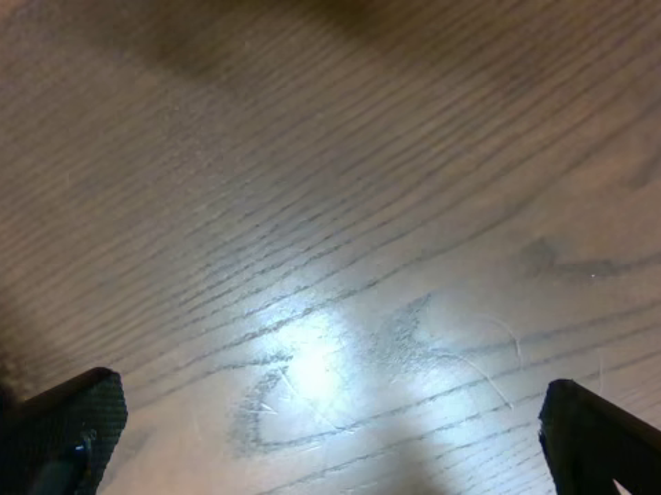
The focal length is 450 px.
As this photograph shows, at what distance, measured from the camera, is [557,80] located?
0.18 m

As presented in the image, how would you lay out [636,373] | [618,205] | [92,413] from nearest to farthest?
[92,413] → [618,205] → [636,373]

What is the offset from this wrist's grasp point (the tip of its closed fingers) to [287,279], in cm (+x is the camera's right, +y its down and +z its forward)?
(-1.9, -2.0, 10.9)

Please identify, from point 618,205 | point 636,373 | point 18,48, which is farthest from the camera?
point 636,373

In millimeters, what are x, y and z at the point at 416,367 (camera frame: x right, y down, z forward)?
(42, 59, 220)

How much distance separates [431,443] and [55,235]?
0.21 meters

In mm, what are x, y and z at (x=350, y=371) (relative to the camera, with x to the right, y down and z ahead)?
(10, 61, 220)

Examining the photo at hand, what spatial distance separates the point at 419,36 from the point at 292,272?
0.365 ft

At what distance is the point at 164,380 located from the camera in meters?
0.22

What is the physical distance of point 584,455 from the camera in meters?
0.08

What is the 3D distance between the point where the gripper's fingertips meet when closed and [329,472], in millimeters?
169

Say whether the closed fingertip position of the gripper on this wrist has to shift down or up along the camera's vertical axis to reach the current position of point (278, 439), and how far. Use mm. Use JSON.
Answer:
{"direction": "down", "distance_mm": 66}

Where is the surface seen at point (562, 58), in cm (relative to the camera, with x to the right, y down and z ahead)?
(9.2, -7.5, 17.5)

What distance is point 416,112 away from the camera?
0.18 meters

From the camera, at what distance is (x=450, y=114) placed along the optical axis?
7.15 inches

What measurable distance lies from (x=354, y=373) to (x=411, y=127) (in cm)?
12.0

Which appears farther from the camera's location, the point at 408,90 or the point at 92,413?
the point at 408,90

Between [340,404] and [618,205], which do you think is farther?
[340,404]

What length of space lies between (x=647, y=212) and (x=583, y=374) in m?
0.09

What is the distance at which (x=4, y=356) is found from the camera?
0.707 ft

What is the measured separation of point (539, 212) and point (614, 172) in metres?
0.04

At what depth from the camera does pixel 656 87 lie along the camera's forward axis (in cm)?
17.9

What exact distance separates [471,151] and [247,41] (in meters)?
0.10

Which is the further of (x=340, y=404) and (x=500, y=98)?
(x=340, y=404)

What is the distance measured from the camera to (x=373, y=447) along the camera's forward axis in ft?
0.77

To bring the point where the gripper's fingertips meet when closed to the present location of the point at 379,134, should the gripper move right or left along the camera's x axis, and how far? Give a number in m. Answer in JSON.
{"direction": "right", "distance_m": 0.021}

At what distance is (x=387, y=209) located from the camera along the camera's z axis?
0.19 meters
